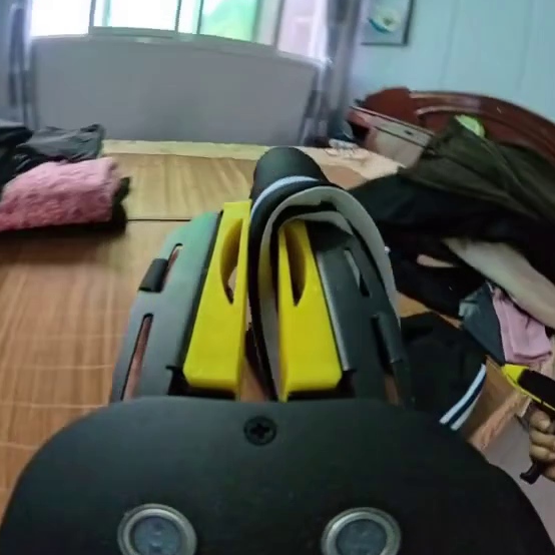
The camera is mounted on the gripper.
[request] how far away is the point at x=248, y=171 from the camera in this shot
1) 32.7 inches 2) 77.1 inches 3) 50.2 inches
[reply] 3) 50.2 inches
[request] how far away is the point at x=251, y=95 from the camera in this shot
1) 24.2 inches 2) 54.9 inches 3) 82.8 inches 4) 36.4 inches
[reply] 3) 82.8 inches
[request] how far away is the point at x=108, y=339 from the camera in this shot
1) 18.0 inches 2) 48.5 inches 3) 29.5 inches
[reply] 1) 18.0 inches
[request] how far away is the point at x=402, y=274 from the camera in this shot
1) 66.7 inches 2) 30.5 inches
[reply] 2) 30.5 inches
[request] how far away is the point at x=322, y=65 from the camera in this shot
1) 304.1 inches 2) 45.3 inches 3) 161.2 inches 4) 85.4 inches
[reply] 4) 85.4 inches
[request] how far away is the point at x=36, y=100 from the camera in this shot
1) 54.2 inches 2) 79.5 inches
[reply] 1) 54.2 inches
